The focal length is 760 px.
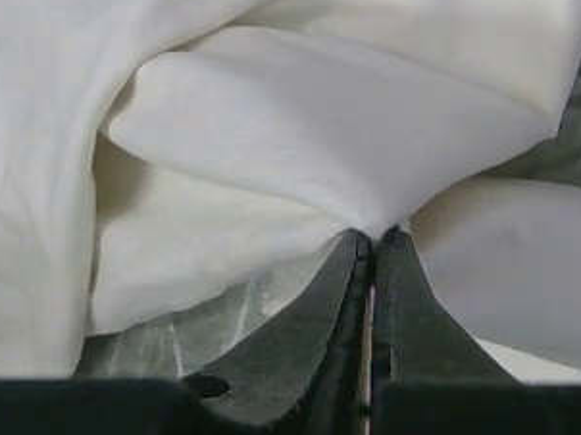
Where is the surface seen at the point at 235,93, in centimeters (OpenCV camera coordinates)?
(-1.5, -3.4, 21.1)

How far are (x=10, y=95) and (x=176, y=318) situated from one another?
0.342 ft

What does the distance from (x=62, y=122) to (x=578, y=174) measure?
0.545 feet

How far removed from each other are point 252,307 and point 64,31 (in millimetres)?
119

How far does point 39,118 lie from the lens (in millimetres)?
268

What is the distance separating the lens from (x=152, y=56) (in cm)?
23.0

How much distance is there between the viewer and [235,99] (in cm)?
21.1

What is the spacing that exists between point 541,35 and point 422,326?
0.459 ft

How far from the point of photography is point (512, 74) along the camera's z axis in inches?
8.34

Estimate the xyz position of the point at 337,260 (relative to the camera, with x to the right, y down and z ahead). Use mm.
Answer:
(8, 7, 126)

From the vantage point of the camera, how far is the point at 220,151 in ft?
0.698

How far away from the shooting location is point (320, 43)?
0.714 feet

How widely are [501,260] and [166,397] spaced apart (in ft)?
0.539

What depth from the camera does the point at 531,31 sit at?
207mm

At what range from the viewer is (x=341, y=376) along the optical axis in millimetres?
85

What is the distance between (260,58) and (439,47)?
0.053 metres

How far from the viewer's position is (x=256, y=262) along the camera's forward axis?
23.1cm

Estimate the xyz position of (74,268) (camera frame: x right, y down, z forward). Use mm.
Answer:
(-72, 17, 270)
